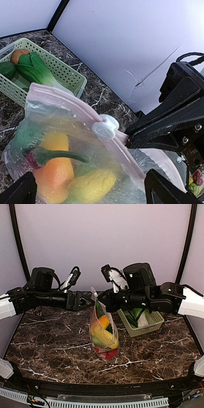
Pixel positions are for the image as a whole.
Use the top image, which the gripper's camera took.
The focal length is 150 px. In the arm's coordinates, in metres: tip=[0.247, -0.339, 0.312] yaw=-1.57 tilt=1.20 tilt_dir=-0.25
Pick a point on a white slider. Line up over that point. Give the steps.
White slider: pixel (105, 126)
Spot straight below the gripper: (23, 193)
Error right in the picture ≈ -0.007 m, after correcting for the viewing angle (in raw pixels, the point is right of the landing spot)
Error up in the picture ≈ 0.028 m
Picture right, in the arm's axes = (cos(yaw), sin(yaw)) = (cos(-1.57), sin(-1.57)) = (0.001, -1.000)
Picture up, in the arm's axes = (-sin(yaw), cos(yaw)) = (1.000, 0.001)
Move = error right * picture right + error up * picture up = -0.007 * (0.001, -1.000) + 0.028 * (1.000, 0.001) = (0.028, 0.007) m
New position = tip + move = (0.247, -0.339) + (0.028, 0.007) = (0.275, -0.332) m
Length of the move = sqrt(0.028^2 + 0.007^2) = 0.029 m
Lined up before the move (within 0.02 m)? 0.029 >= 0.02, so no
